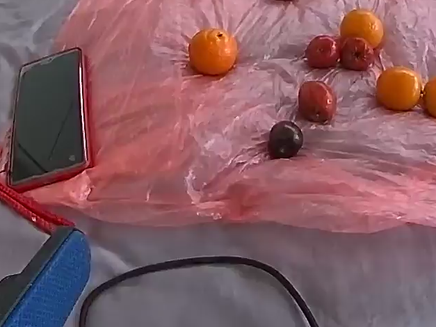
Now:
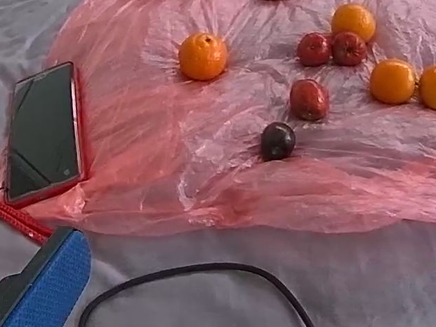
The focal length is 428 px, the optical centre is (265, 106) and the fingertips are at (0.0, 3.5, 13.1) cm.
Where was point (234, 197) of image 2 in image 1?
[241, 192]
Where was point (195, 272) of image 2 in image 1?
[199, 264]
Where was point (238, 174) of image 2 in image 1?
[246, 170]
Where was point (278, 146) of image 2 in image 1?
[285, 145]
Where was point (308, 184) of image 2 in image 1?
[314, 183]
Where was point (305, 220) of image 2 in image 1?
[312, 218]
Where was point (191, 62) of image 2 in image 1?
[202, 57]
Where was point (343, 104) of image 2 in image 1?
[350, 107]
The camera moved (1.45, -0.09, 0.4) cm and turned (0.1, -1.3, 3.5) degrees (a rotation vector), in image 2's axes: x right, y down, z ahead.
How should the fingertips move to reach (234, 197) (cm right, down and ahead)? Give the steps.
In image 1: (241, 192)
Lens distortion: small
Corrected for the turn = (241, 192) rotated by (-0.1, 1.3, -3.5) degrees = (256, 194)
Shift in x = 256 - 234 = 22 px
Pixels from centre = 256 - 265 = -9 px
Depth = (focal length × move right - pixels from centre × move ahead) / shift = (428 × 1.45 - (-9) × 0.4) / 22 = (620.6 - (-3.6)) / 22 = 624.2 / 22 = 28.4 cm
Right of the camera = (x - centre x) × depth / focal length = (234 - 265) × 28.4 / 428 = -2.1 cm
Down from the camera = (y - centre y) × depth / focal length = (197 - 106) × 28.4 / 428 = 6.0 cm
From the fingertips = (right, down, depth) - fingertips = (-2.1, 6.0, 28.4) - (0.0, 3.5, 13.1) = (-2.1, 2.5, 15.3) cm
Between the fingers? no
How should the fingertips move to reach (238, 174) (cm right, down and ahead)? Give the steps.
In image 1: (246, 170)
Lens distortion: small
Corrected for the turn = (246, 170) rotated by (-0.1, 1.3, -3.5) degrees = (260, 171)
Shift in x = 260 - 238 = 22 px
Pixels from centre = 260 - 265 = -5 px
Depth = (focal length × move right - pixels from centre × move ahead) / shift = (428 × 1.45 - (-5) × 0.4) / 22 = (620.6 - (-2)) / 22 = 622.6 / 22 = 28.3 cm
Right of the camera = (x - centre x) × depth / focal length = (238 - 265) × 28.3 / 428 = -1.8 cm
Down from the camera = (y - centre y) × depth / focal length = (174 - 106) × 28.3 / 428 = 4.5 cm
From the fingertips = (right, down, depth) - fingertips = (-1.8, 4.5, 28.3) - (0.0, 3.5, 13.1) = (-1.8, 1.0, 15.2) cm
Between the fingers? no
